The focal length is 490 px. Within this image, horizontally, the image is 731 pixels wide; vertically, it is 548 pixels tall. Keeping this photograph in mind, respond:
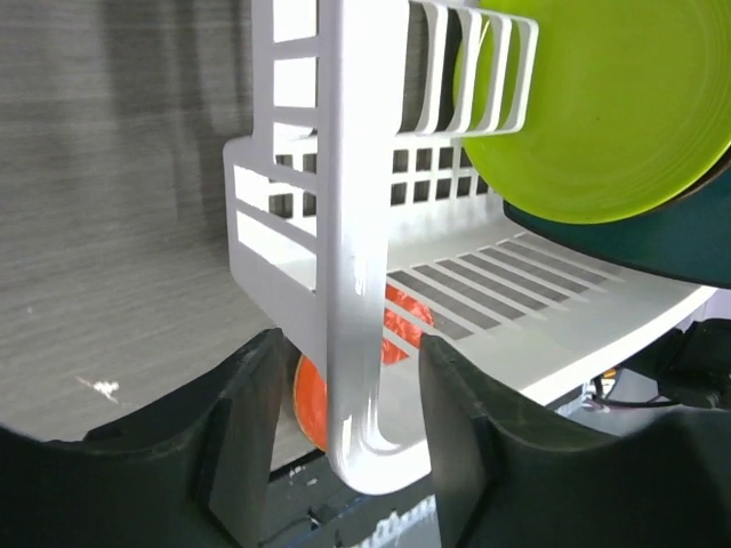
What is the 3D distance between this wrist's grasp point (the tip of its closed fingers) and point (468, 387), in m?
0.060

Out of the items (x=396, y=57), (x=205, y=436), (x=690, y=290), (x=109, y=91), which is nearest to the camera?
(x=205, y=436)

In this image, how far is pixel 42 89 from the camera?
0.188 meters

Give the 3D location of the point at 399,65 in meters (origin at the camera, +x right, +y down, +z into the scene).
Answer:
(0.007, -0.047, 0.111)

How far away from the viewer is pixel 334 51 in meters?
0.104

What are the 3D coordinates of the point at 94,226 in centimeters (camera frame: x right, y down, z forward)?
(-12.0, -2.1, 21.4)

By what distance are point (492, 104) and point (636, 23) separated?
0.252 feet

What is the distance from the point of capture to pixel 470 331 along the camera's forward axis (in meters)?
0.229

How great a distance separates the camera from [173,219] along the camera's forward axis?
0.235 meters

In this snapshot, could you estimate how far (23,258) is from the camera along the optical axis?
20.1 cm

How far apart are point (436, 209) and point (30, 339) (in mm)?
237

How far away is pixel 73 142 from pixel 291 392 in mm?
182

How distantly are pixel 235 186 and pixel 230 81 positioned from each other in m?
0.056

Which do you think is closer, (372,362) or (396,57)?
(396,57)

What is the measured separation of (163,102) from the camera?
0.711ft

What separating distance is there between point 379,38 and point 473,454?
85 millimetres

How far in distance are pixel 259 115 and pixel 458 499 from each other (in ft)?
0.493

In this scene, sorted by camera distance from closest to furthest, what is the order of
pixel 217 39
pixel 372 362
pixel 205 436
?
1. pixel 205 436
2. pixel 372 362
3. pixel 217 39

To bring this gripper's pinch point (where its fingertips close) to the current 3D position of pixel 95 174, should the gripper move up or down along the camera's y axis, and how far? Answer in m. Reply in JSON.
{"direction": "up", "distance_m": 0.061}

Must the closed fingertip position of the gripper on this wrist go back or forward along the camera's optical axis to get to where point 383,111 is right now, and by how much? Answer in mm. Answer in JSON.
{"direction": "back", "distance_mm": 37}

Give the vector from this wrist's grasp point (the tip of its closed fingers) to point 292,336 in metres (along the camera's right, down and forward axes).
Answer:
(-0.020, 0.004, 0.027)

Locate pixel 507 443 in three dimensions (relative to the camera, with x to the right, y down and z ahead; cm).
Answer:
(1.8, 2.1, 6.2)

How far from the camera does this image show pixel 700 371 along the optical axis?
1.584ft

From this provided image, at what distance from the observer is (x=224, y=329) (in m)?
0.269

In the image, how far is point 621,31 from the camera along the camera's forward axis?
245mm

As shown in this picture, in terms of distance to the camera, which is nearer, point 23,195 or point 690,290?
point 23,195

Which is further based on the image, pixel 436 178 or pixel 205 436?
pixel 436 178
